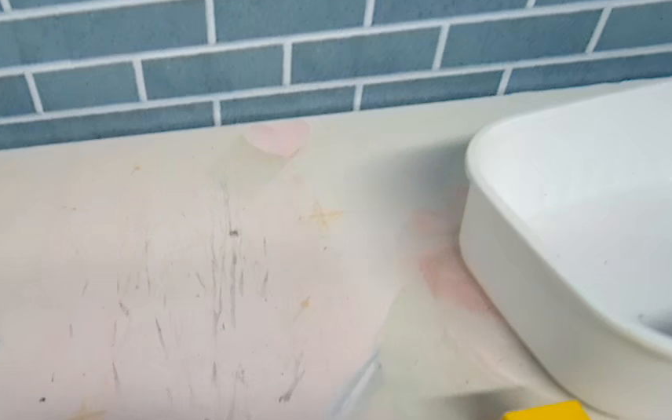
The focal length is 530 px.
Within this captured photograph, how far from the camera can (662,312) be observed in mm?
330

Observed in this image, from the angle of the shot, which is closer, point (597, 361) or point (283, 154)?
point (597, 361)

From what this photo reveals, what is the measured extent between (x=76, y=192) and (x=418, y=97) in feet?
1.010

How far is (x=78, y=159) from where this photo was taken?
39.8 cm

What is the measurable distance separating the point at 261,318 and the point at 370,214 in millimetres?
111

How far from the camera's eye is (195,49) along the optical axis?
432mm

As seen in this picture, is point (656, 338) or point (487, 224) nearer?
point (656, 338)

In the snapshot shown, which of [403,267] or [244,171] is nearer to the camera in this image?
[403,267]

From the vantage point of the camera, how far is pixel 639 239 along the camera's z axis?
0.369 m

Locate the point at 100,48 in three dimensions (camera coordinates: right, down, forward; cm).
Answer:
(-19.1, -12.2, 40.8)

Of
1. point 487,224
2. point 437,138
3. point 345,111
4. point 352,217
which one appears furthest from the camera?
point 345,111

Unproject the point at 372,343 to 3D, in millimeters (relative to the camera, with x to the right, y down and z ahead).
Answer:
(17, 69, 298)

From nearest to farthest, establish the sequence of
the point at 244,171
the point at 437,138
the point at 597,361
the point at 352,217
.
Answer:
the point at 597,361, the point at 352,217, the point at 244,171, the point at 437,138

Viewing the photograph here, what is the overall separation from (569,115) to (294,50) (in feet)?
0.679

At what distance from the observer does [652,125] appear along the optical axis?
15.20 inches

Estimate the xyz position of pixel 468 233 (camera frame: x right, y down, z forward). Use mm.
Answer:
(68, 15, 322)

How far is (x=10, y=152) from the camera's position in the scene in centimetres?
39.8

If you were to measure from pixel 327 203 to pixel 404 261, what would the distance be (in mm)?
69

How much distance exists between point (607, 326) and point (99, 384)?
0.770 ft

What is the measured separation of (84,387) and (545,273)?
0.756 feet

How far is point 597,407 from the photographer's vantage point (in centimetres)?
27.6

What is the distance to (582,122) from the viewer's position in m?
0.360

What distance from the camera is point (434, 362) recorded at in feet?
0.964
